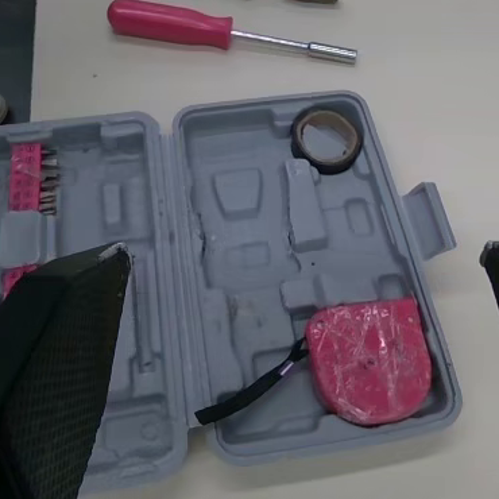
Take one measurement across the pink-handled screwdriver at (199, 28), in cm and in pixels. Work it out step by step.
Actual size ≈ 16.6 cm
Edge pixels: (109, 13), (356, 55)
Apparent size = √((356 - 109)² + (55 - 13)²) = 251 px
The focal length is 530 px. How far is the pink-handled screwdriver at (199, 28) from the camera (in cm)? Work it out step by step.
Depth = focal length × actual size / apparent size = 530 × 16.6 / 251 = 35.1 cm
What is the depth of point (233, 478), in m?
0.23
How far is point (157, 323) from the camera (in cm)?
25.3
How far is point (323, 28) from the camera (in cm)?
36.5
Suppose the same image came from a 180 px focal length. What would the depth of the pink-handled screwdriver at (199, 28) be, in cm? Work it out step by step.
Depth = focal length × actual size / apparent size = 180 × 16.6 / 251 = 11.9 cm
